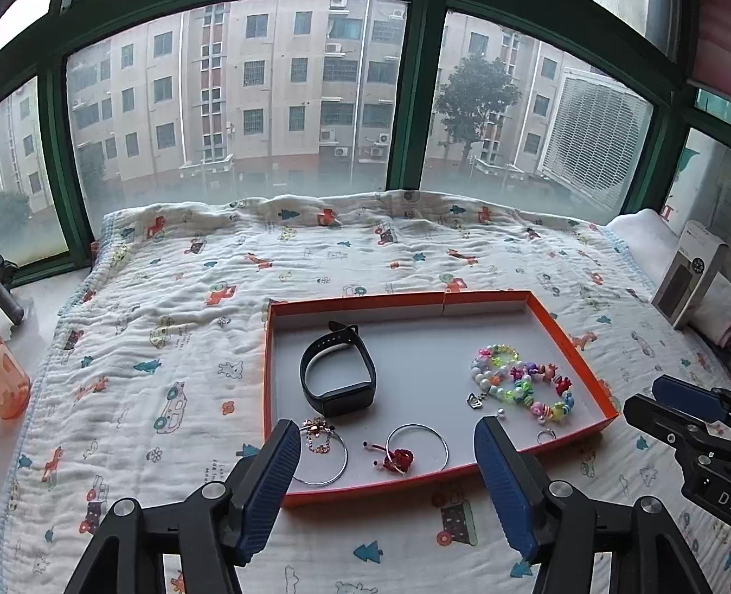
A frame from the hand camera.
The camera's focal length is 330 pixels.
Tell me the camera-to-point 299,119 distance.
0.463 m.
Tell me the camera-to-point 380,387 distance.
0.284 m.
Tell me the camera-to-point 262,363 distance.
0.297 m.
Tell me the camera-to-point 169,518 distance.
0.059 m.
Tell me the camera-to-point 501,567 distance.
0.157 m.
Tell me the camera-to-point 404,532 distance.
0.184 m.
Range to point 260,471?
0.079 m.
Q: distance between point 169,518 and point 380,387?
0.235 m.
